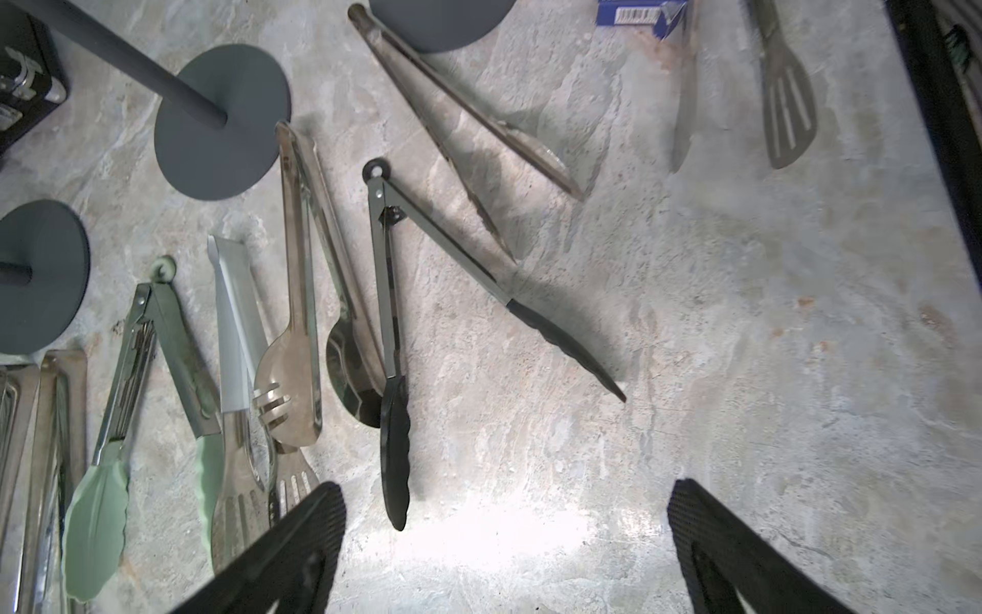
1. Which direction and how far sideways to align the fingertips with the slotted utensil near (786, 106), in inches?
Right by 7.8 inches.
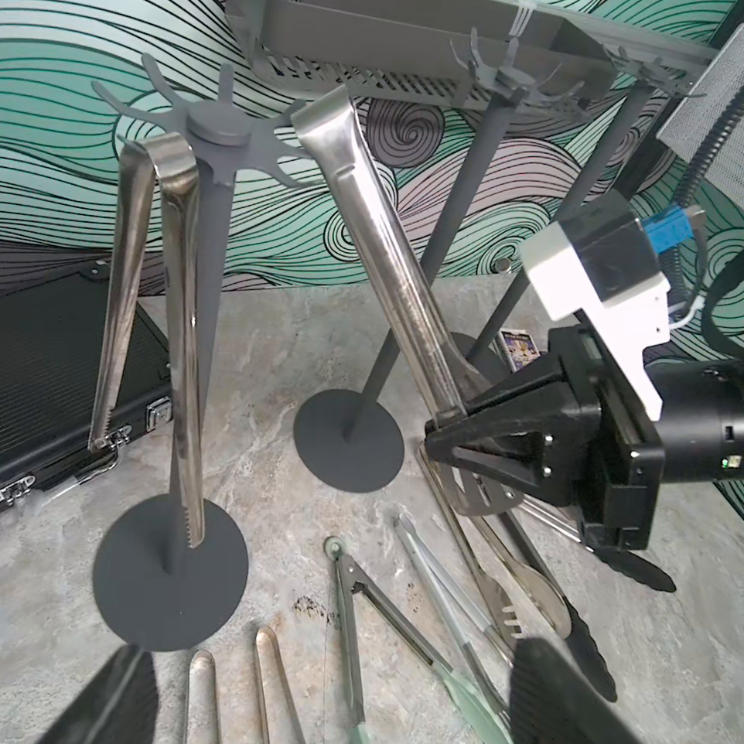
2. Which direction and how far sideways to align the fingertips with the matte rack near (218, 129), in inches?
Left by 1.8 inches.
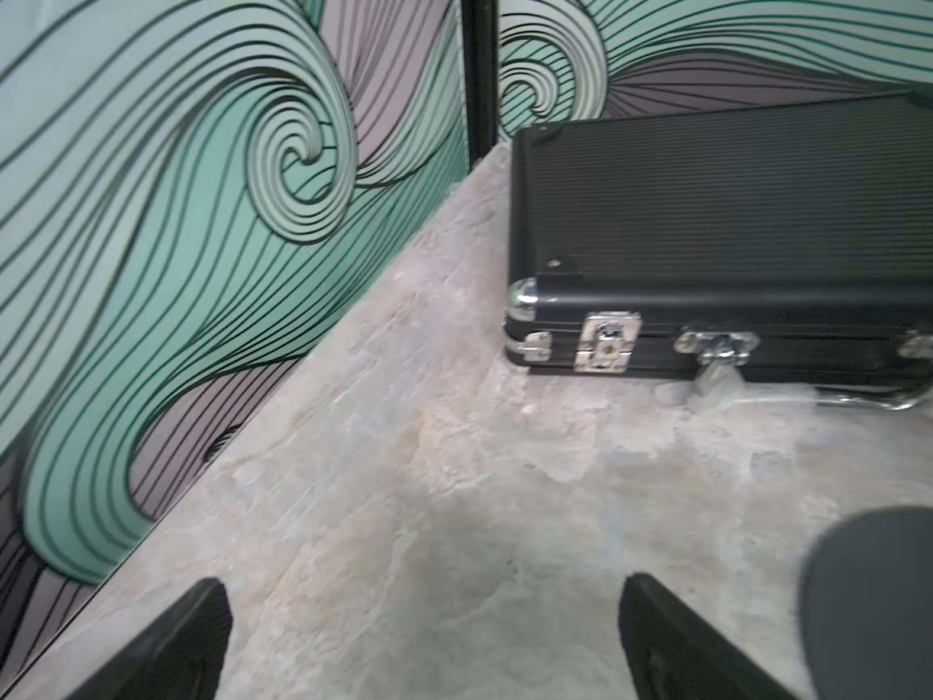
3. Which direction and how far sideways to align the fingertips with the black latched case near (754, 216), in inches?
Right by 7.2 inches.
